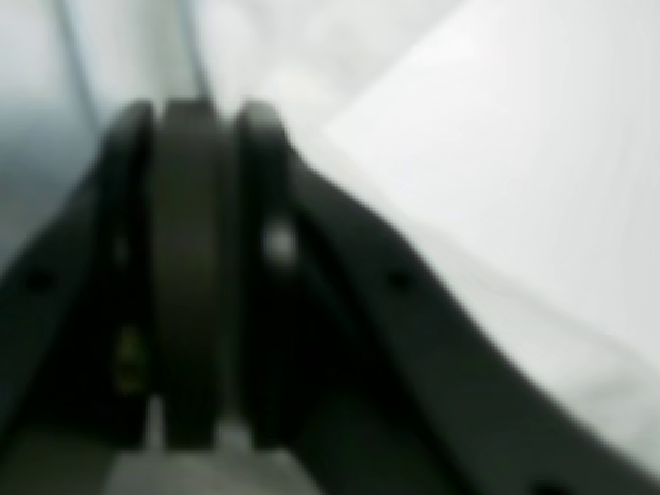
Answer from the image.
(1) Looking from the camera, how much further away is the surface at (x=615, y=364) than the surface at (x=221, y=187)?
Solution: Along the depth axis, the surface at (x=615, y=364) lies beyond the surface at (x=221, y=187) by 71mm.
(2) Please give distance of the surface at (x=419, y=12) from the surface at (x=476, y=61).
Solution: The surface at (x=476, y=61) lies at a distance from the surface at (x=419, y=12) of about 17mm.
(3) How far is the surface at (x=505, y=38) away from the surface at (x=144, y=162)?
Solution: The actual distance between the surface at (x=505, y=38) and the surface at (x=144, y=162) is close to 78mm.
